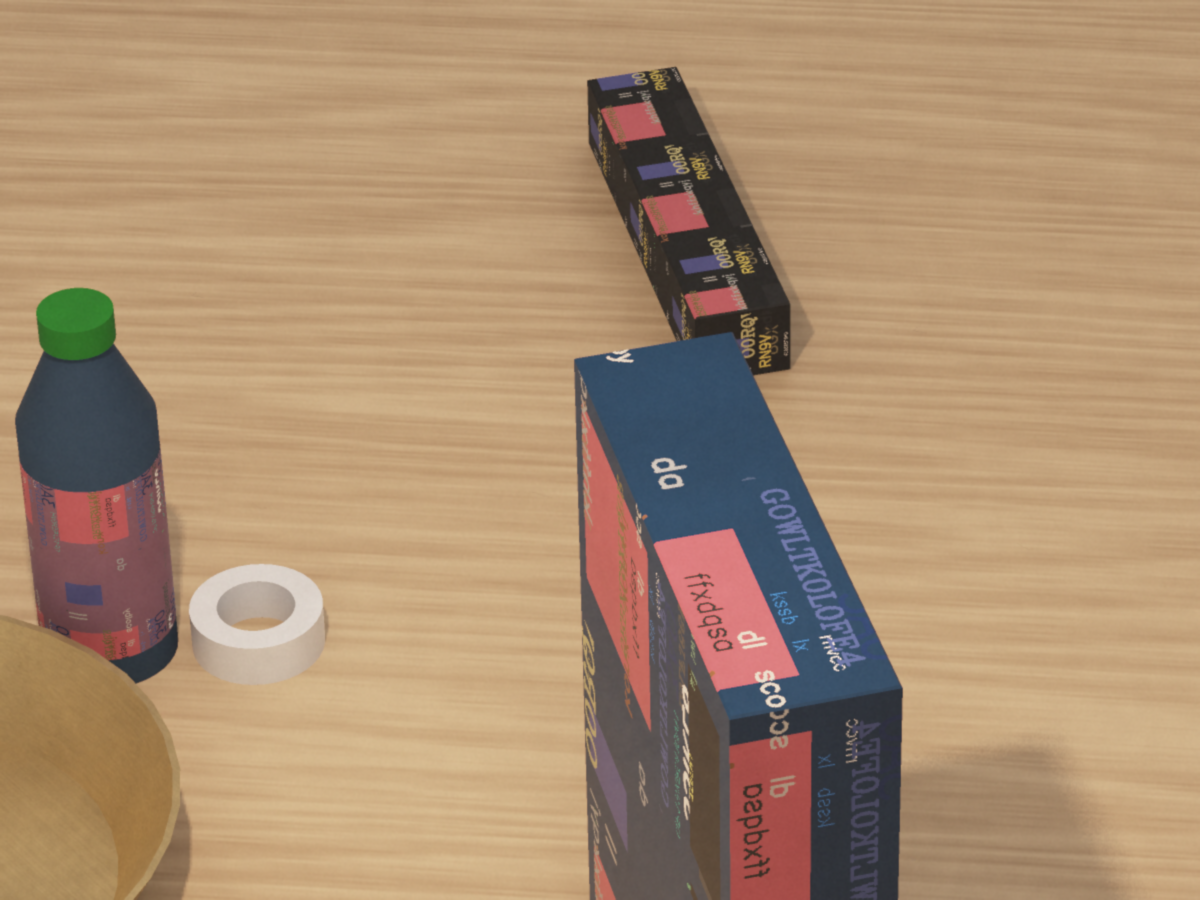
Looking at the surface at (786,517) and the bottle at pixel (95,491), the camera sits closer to the surface at (786,517).
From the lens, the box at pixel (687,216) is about 7 ft away.
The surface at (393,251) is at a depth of 7 ft.
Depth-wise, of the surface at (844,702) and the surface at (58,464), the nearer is the surface at (844,702).
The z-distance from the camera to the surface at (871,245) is 7 ft.
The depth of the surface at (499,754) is 6 ft.
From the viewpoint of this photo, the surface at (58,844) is 6 ft away.
